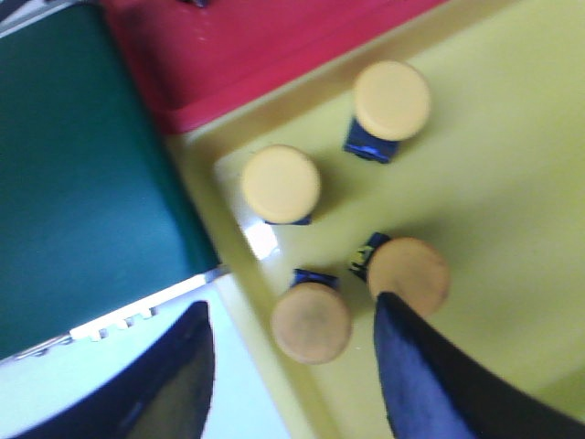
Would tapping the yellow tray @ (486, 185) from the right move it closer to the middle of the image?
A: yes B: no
A
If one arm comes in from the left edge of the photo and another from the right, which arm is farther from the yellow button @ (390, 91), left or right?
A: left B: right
A
